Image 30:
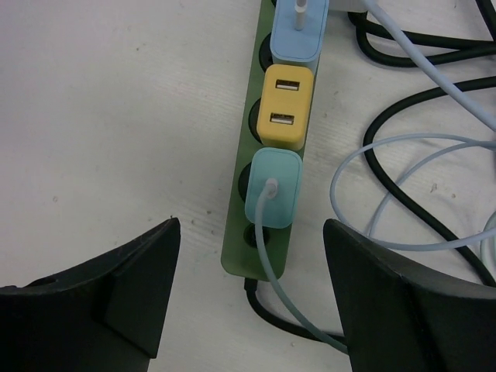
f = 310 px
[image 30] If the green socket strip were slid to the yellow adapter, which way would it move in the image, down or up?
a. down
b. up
b.
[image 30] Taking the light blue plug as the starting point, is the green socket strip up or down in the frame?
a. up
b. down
b.
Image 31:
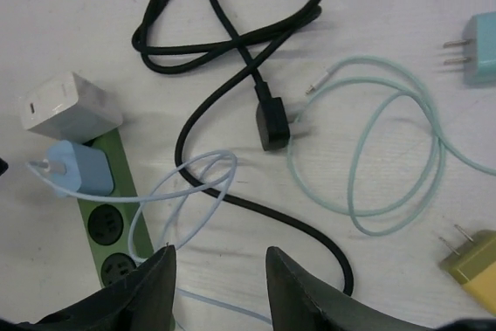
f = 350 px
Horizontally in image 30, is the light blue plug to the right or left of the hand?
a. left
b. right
b.
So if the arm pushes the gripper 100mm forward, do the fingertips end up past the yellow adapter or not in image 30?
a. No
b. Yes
b.
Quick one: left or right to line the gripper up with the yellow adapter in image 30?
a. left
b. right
b.
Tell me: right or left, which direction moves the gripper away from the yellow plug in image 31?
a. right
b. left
b.
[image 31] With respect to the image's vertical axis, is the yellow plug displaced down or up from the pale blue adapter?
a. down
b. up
a.
